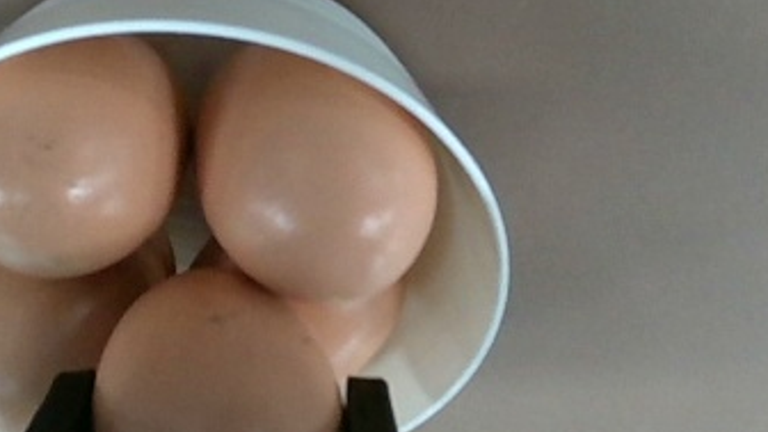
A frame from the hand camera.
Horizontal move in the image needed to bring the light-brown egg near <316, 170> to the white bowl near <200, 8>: left.
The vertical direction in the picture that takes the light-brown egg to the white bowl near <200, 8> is up.
